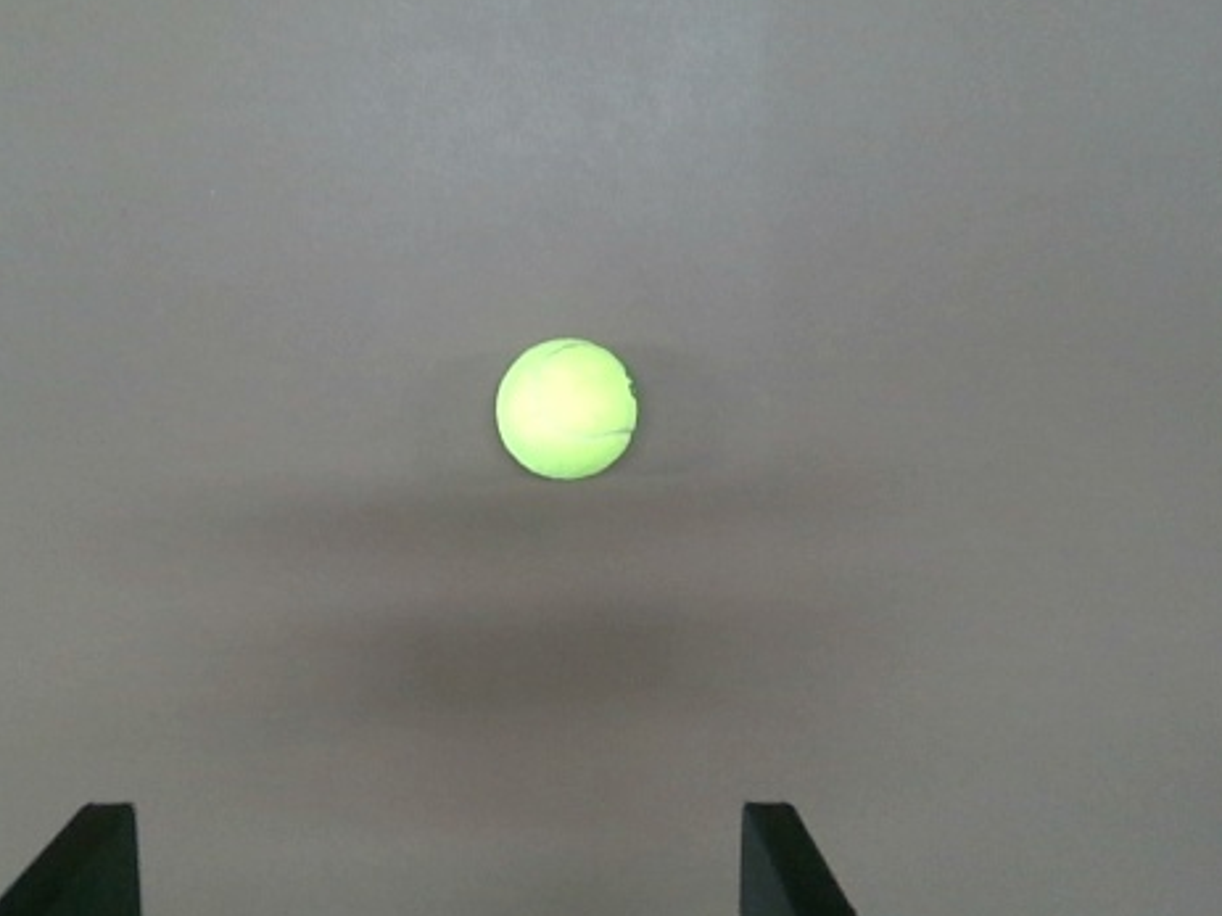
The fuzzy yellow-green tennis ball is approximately 7 centimeters in width.
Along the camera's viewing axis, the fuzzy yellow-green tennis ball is 47 centimeters out.
